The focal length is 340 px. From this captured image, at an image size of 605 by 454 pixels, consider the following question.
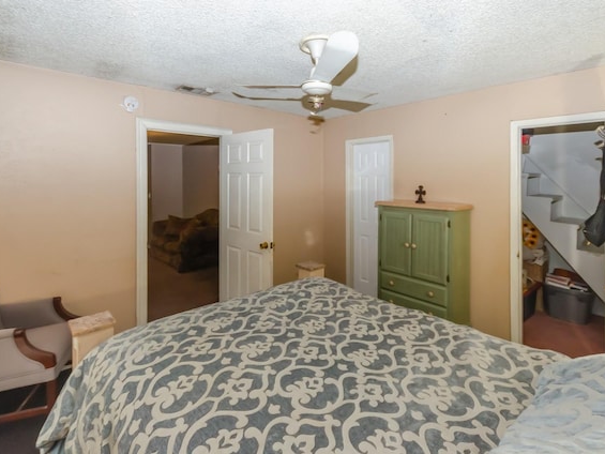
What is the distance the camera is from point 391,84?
2843 mm

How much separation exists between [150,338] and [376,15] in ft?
6.31

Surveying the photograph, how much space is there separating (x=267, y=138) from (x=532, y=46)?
2.00 meters

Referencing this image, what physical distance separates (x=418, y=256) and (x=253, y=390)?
90.8 inches

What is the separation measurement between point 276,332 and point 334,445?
739 mm

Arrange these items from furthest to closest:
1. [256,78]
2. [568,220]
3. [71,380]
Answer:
1. [568,220]
2. [256,78]
3. [71,380]

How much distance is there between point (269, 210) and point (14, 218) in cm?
191

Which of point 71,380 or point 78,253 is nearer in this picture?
point 71,380

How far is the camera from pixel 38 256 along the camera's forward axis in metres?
2.58

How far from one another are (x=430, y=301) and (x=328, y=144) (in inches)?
92.3

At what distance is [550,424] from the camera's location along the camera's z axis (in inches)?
33.1

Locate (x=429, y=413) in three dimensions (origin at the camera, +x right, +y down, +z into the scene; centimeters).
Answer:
(41, 60, 109)

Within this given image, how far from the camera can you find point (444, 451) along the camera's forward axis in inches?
37.0

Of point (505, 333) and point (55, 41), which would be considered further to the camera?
point (505, 333)

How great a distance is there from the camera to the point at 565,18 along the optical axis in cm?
175

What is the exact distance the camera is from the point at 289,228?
4.13 m

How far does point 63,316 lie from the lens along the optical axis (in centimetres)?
253

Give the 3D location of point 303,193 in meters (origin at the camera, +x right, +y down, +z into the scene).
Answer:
(0.01, -0.43, 4.27)

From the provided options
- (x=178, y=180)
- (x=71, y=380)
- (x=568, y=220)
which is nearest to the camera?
(x=71, y=380)

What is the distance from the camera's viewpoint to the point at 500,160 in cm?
292

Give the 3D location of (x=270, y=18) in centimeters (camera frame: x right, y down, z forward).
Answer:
(-17, -107, 174)

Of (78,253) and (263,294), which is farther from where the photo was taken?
(78,253)

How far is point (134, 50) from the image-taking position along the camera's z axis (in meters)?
2.18
